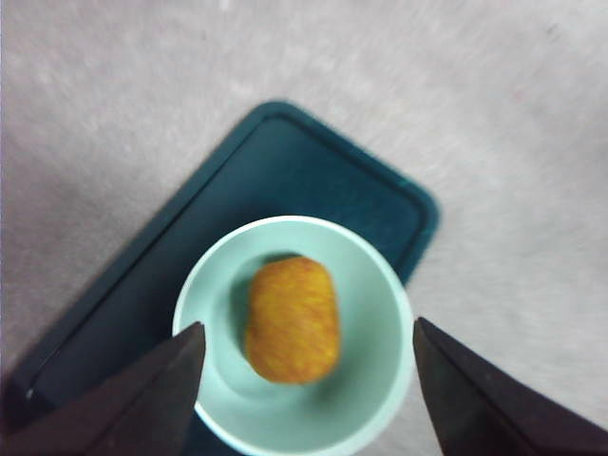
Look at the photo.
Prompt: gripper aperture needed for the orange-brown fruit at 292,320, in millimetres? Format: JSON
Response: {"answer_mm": 52}

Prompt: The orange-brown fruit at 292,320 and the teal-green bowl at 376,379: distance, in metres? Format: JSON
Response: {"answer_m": 0.055}

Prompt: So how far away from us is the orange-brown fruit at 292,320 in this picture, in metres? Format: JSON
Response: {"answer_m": 0.231}

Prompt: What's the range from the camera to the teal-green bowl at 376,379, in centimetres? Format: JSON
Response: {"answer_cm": 23.1}

